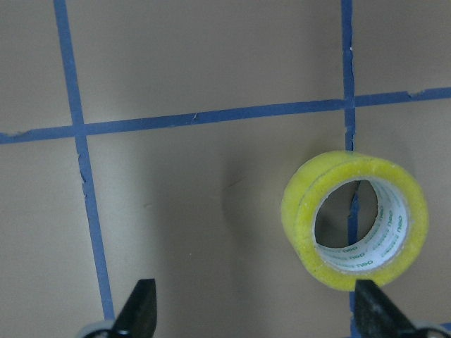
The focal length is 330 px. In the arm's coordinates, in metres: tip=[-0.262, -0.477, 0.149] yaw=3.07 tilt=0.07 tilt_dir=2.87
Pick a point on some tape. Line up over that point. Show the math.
Tape: at (387, 250)
Going straight down, the gripper lands at: (231, 212)
Gap right in the picture ≈ 0.131 m
Gap up in the picture ≈ -0.029 m
Picture right, in the arm's axes = (cos(yaw), sin(yaw)) = (cos(3.07), sin(3.07)) = (-0.997, 0.072)
Picture up, in the arm's axes = (-sin(yaw), cos(yaw)) = (-0.072, -0.997)
Move = gap right × picture right + gap up × picture up = 0.131 × (-0.997, 0.072) + (-0.029) × (-0.072, -0.997) = (-0.129, 0.038) m
Target = tip + move = (-0.262, -0.477) + (-0.129, 0.038) = (-0.391, -0.439) m
Length of the move = √((-0.129)² + 0.038²) = 0.134 m
Lined up before moving (within 0.02 m)? 0.134 ≥ 0.02, so no
